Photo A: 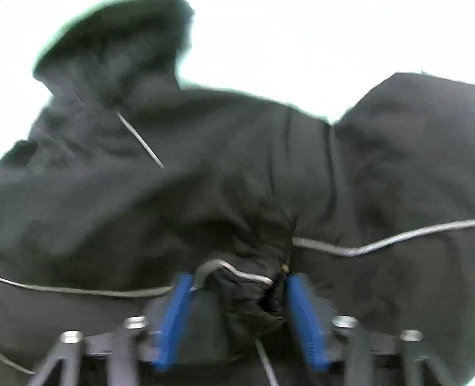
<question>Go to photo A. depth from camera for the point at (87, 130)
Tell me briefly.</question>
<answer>The depth of the point at (87, 130) is 23.9 cm.</answer>
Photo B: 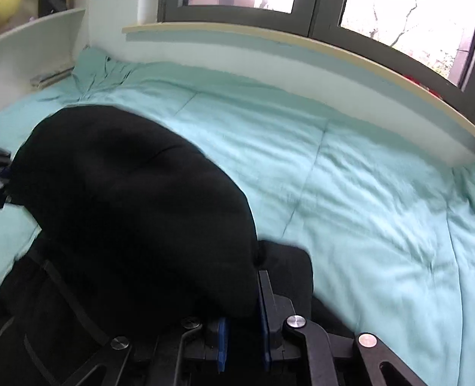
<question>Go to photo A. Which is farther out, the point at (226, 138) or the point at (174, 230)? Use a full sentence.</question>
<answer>Out of the point at (226, 138) and the point at (174, 230), the one further from the camera is the point at (226, 138).</answer>
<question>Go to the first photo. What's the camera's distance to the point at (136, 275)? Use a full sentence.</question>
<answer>The camera is separated from the point at (136, 275) by 17.3 cm.</answer>
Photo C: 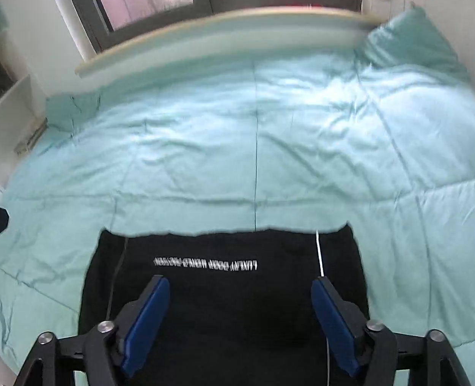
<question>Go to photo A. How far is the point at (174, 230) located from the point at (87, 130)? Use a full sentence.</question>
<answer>The distance from the point at (174, 230) to the point at (87, 130) is 18.2 cm.</answer>
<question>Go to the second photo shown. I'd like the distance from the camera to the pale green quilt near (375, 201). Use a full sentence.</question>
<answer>The depth at the pale green quilt near (375, 201) is 48.3 cm.</answer>
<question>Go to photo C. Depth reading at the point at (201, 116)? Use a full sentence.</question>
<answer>The range from the camera to the point at (201, 116) is 72.4 cm.</answer>
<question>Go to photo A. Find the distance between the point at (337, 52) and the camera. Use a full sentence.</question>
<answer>Measured from the camera, the point at (337, 52) is 29.7 cm away.</answer>
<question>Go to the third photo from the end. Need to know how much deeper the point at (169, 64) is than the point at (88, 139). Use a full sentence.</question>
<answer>The distance from the camera to the point at (169, 64) exceeds that to the point at (88, 139) by 4.5 cm.</answer>
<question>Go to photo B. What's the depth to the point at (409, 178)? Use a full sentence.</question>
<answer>The photo places the point at (409, 178) at a depth of 52.2 cm.</answer>
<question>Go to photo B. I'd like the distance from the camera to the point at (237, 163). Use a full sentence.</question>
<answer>The point at (237, 163) lies at roughly 53.3 cm from the camera.</answer>
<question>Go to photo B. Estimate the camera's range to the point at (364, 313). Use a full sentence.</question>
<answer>The z-distance from the camera to the point at (364, 313) is 30.3 cm.</answer>
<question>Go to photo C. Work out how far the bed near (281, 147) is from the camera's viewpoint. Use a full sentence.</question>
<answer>From where the picture was taken, the bed near (281, 147) is about 59.7 cm away.</answer>
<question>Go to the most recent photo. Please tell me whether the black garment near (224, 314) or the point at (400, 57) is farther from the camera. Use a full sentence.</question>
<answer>Of the black garment near (224, 314) and the point at (400, 57), the more remote from the camera is the point at (400, 57).</answer>
